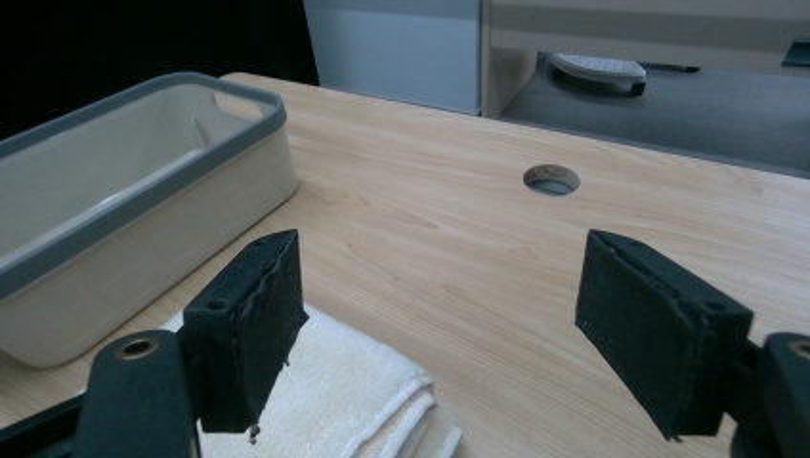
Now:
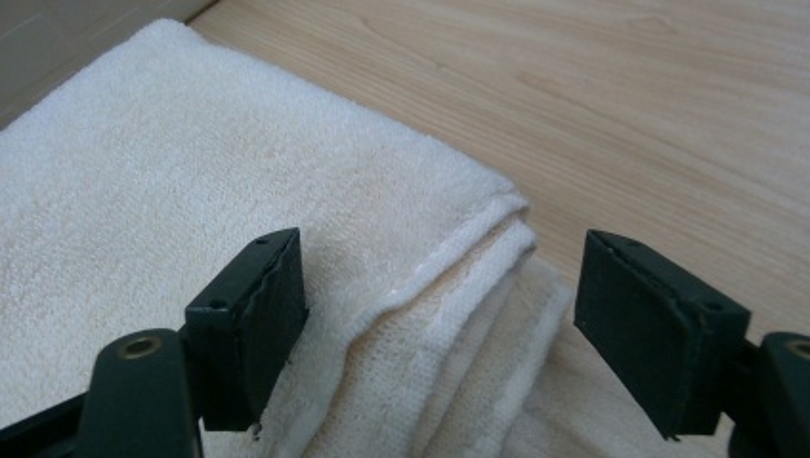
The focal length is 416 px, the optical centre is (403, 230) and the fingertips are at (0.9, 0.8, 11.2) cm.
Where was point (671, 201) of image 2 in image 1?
[529, 369]
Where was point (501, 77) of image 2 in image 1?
[433, 287]
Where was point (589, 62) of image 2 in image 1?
[486, 277]
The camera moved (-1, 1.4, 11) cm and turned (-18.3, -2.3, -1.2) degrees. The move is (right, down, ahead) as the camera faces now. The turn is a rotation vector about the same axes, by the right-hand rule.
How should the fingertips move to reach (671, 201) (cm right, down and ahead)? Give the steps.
Same point in image 1: (529, 369)
Lens distortion: small
Corrected for the turn = (529, 369) rotated by (18.3, 2.3, 1.2) degrees = (539, 235)
Parallax in x = 539 − 671 = -132 px
Pixels from centre = 539 − 403 = 136 px
Depth = (focal length × move right − pixels from centre × move ahead) / parallax = (416 × (-1) − 136 × 11) / (-132) = (-416 − 1496) / (-132) = -1912 / (-132) = 14.5 cm
Right of the camera = (x − centre x) × depth / focal length = (671 − 403) × 14.5 / 416 = 9.3 cm
Down from the camera = (y − centre y) × depth / focal length = (201 − 230) × 14.5 / 416 = -1.0 cm
From the fingertips = (right, down, depth) − fingertips = (9.3, -1.0, 14.5) − (0.9, 0.8, 11.2) = (8.4, -1.8, 3.3) cm
Would the fingertips close on that exact spot? no
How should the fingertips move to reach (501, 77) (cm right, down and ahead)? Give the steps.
Same point in image 1: (433, 287)
Lens distortion: small
Corrected for the turn = (433, 287) rotated by (18.3, 2.3, 1.2) degrees = (450, 154)
Parallax in y = 154 − 77 = 77 px
Pixels from centre = 154 − 230 = -76 px
Depth = (focal length × move down − pixels from centre × move ahead) / parallax = (416 × 1.4 − (-76) × 11) / 77 = (582.4 − (-836)) / 77 = 1418.4 / 77 = 18.4 cm
Right of the camera = (x − centre x) × depth / focal length = (501 − 403) × 18.4 / 416 = 4.3 cm
Down from the camera = (y − centre y) × depth / focal length = (77 − 230) × 18.4 / 416 = -6.8 cm
From the fingertips = (right, down, depth) − fingertips = (4.3, -6.8, 18.4) − (0.9, 0.8, 11.2) = (3.4, -7.6, 7.2) cm
Would the fingertips close on that exact spot? no
